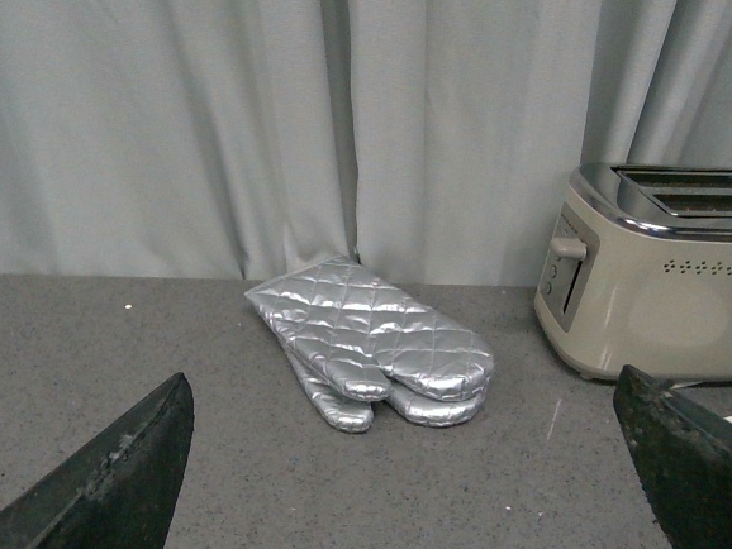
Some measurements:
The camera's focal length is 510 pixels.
- What's the camera's distance to the spot at pixel 233,423 in centimeters? Number only.
= 45.7
- What's the camera's distance to the spot at pixel 518,172 in centimeters? Number only.
= 59.6
- What's the camera's distance to the spot at pixel 712,29 in centimeters? Number only.
= 53.7
- What's the camera's distance to the spot at pixel 524,347 in centimeters? Number only.
= 57.8
- What's the camera's distance to the spot at pixel 703,426 in centimeters? Number only.
= 7.8
